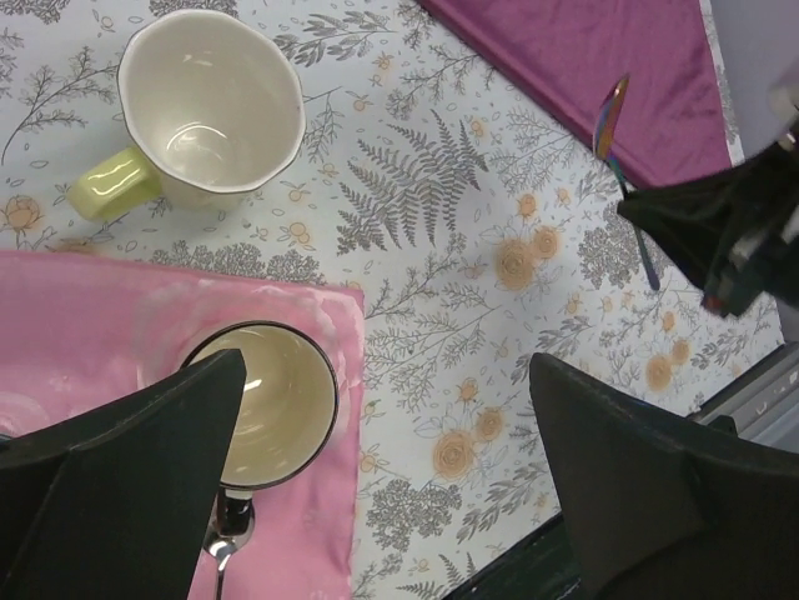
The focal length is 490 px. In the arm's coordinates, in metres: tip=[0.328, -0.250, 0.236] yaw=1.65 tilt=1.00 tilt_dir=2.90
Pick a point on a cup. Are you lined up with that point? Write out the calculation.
Cup: at (209, 90)
Spot straight below the gripper: (259, 344)
Gap right in the image ≈ -0.039 m
Gap up in the image ≈ 0.142 m
Image right, in the arm's axes = (cos(yaw), sin(yaw)) = (cos(1.65), sin(1.65)) = (-0.079, 0.997)
Image up, in the arm's axes = (-sin(yaw), cos(yaw)) = (-0.997, -0.079)
Move = gap right × image right + gap up × image up = -0.039 × (-0.079, 0.997) + 0.142 × (-0.997, -0.079) = (-0.138, -0.050) m
Target = tip + move = (0.328, -0.250) + (-0.138, -0.050) = (0.190, -0.300) m
Length of the move = √((-0.138)² + (-0.050)²) = 0.147 m
Lined up (within 0.02 m)? 0.147 ≥ 0.02, so no
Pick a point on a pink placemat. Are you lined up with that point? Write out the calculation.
Pink placemat: at (95, 328)
Spot straight below the gripper: (259, 344)
Gap right in the image ≈ -0.094 m
Gap up in the image ≈ 0.011 m
Image right, in the arm's axes = (cos(yaw), sin(yaw)) = (cos(1.65), sin(1.65)) = (-0.079, 0.997)
Image up, in the arm's axes = (-sin(yaw), cos(yaw)) = (-0.997, -0.079)
Move = gap right × image right + gap up × image up = -0.094 × (-0.079, 0.997) + 0.011 × (-0.997, -0.079) = (-0.004, -0.095) m
Target = tip + move = (0.328, -0.250) + (-0.004, -0.095) = (0.324, -0.345) m
Length of the move = √((-0.004)² + (-0.095)²) = 0.095 m
Lined up (within 0.02 m)? 0.095 ≥ 0.02, so no
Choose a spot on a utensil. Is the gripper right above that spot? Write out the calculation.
Utensil: at (231, 525)
Spot straight below the gripper: (259, 344)
Gap right in the image ≈ -0.013 m
Gap up in the image ≈ -0.118 m
Image right, in the arm's axes = (cos(yaw), sin(yaw)) = (cos(1.65), sin(1.65)) = (-0.079, 0.997)
Image up, in the arm's axes = (-sin(yaw), cos(yaw)) = (-0.997, -0.079)
Move = gap right × image right + gap up × image up = -0.013 × (-0.079, 0.997) + (-0.118) × (-0.997, -0.079) = (0.119, -0.004) m
Target = tip + move = (0.328, -0.250) + (0.119, -0.004) = (0.447, -0.254) m
Length of the move = √(0.119² + (-0.004)²) = 0.119 m
Lined up (within 0.02 m)? 0.119 ≥ 0.02, so no
